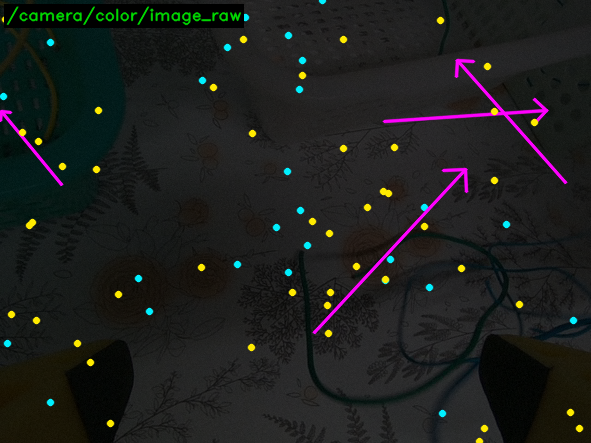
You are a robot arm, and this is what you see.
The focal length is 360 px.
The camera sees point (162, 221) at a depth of nine inches.
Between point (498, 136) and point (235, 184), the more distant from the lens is point (498, 136).
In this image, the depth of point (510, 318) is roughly nine inches.
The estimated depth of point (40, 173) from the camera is four inches.
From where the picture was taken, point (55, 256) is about eight inches away.
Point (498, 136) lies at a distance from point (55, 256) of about thirteen inches.
